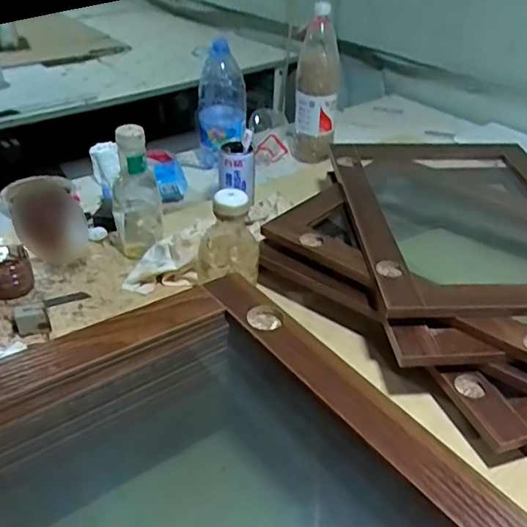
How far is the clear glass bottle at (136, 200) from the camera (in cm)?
81.2
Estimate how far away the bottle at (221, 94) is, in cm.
110.6
